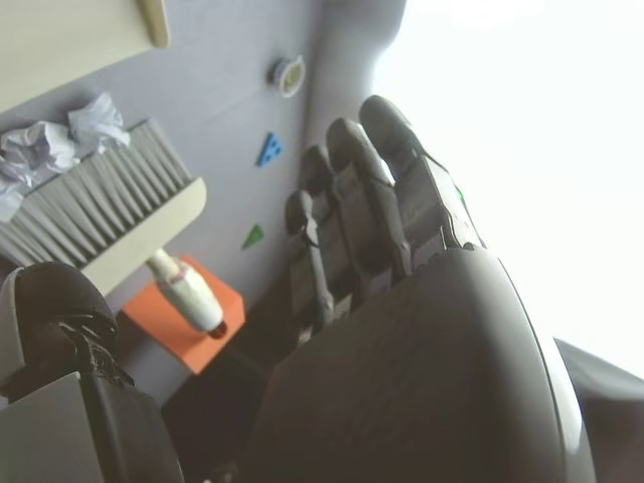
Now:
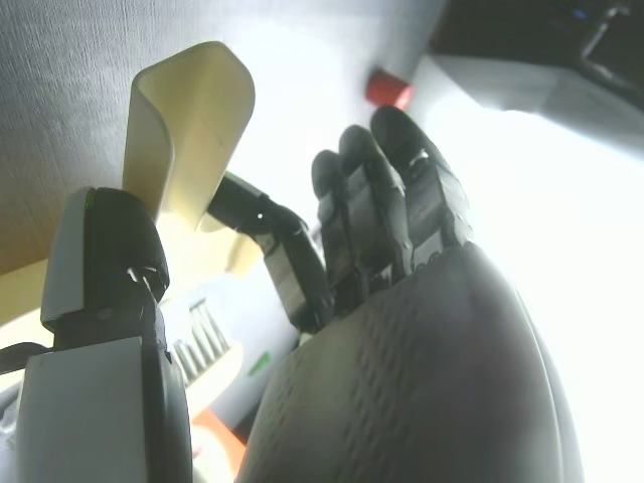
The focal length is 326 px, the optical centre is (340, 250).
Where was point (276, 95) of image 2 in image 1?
out of view
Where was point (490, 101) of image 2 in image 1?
out of view
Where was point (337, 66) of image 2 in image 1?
out of view
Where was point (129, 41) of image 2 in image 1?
out of view
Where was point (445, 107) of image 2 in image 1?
out of view
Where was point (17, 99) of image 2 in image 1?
out of view
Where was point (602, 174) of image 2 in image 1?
out of view
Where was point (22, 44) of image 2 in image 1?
out of view
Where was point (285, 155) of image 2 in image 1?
out of view
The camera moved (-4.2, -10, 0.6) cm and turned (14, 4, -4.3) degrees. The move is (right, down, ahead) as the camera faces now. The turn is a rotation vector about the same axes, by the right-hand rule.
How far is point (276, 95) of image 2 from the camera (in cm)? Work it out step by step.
Same point in image 1: out of view, so can't triangulate
Depth ≈ 18.6 cm
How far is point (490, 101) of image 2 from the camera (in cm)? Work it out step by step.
Same point in image 1: out of view, so can't triangulate
Depth ≈ 28.8 cm
